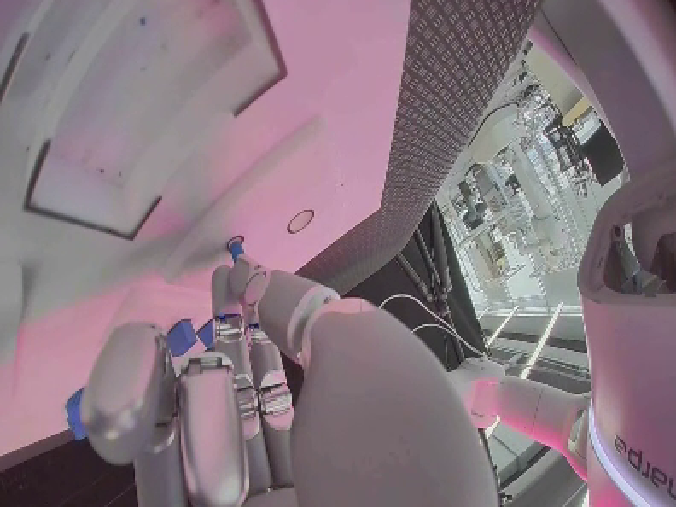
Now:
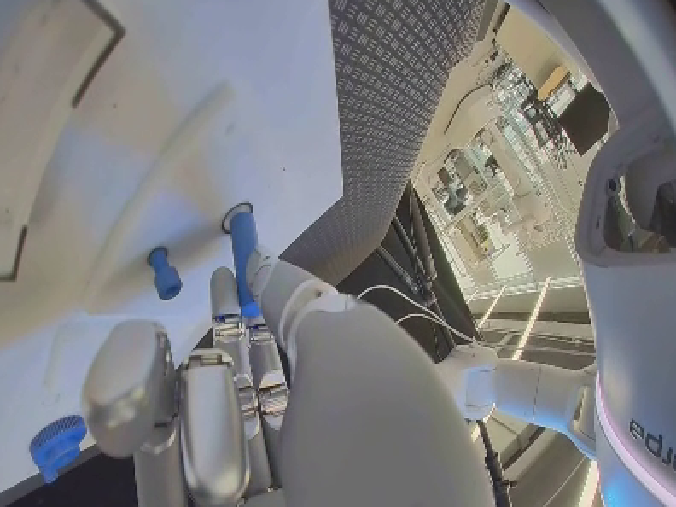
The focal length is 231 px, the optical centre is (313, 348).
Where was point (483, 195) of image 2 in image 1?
[502, 213]
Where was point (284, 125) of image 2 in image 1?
[351, 151]
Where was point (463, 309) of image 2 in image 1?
[474, 325]
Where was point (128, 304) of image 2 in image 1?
[197, 280]
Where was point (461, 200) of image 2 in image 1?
[480, 215]
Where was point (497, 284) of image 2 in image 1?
[509, 303]
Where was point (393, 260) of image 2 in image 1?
[411, 268]
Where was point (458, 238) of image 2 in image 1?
[474, 252]
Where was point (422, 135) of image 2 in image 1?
[453, 163]
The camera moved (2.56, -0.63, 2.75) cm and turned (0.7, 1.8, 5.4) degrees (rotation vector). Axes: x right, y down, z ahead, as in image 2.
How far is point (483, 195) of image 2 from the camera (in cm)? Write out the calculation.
Same point in image 1: (502, 213)
Lens distortion: too large to triangulate
Estimated depth ≈ 245.6 cm
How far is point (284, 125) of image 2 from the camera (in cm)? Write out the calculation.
Same point in image 1: (351, 151)
Lens distortion: too large to triangulate
Estimated depth ≈ 9.8 cm
